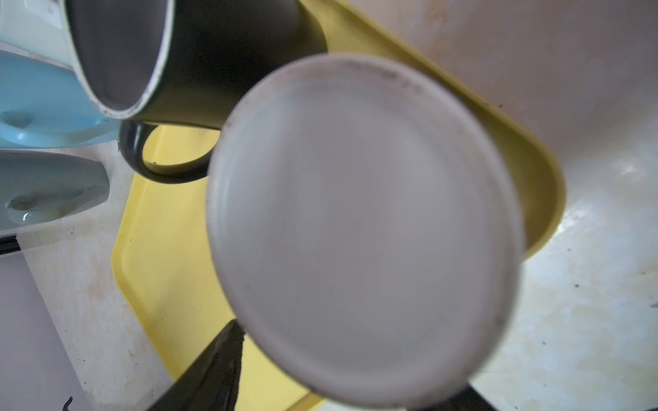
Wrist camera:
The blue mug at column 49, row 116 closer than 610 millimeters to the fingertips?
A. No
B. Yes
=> B.
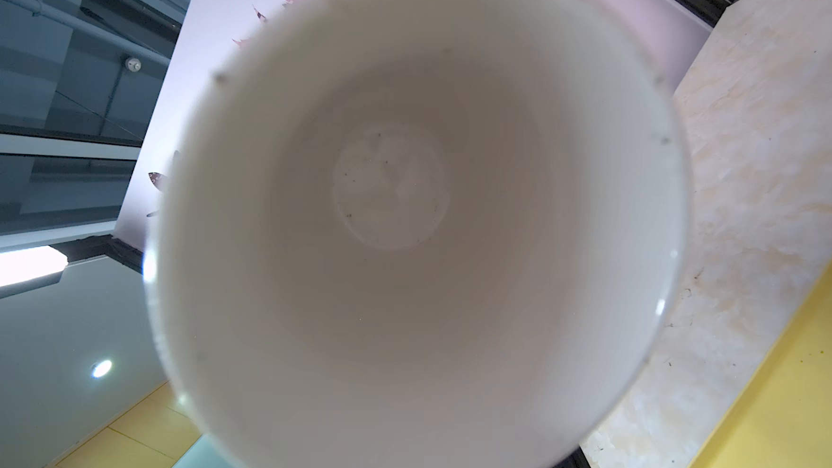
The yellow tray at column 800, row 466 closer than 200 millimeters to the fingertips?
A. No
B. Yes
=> A.
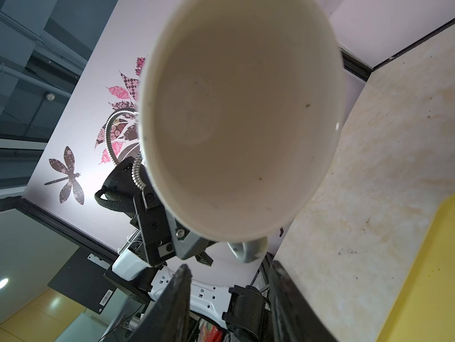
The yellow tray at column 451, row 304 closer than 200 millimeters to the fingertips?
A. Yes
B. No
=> B.
